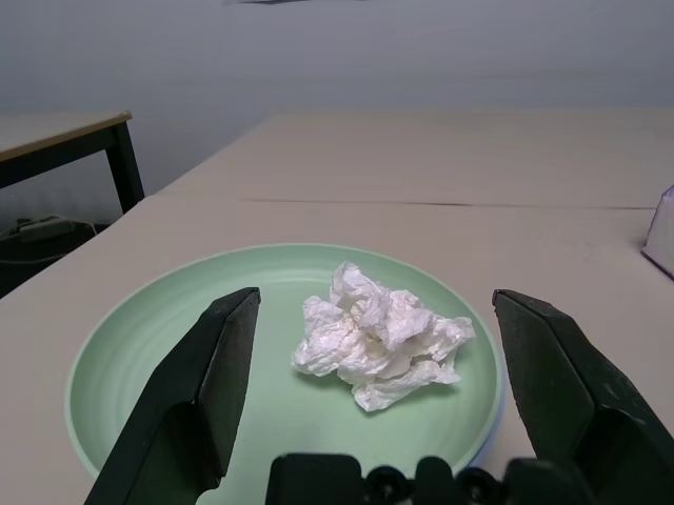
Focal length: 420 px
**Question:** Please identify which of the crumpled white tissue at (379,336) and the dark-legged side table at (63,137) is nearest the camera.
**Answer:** crumpled white tissue

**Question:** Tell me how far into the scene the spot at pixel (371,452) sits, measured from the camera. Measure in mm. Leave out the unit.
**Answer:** 163

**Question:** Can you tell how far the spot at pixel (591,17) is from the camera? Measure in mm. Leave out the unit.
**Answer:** 1119

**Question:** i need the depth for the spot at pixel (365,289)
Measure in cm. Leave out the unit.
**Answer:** 19.7

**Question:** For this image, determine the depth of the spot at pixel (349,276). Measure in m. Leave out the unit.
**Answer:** 0.207

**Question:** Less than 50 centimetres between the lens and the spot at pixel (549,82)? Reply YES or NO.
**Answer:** NO.

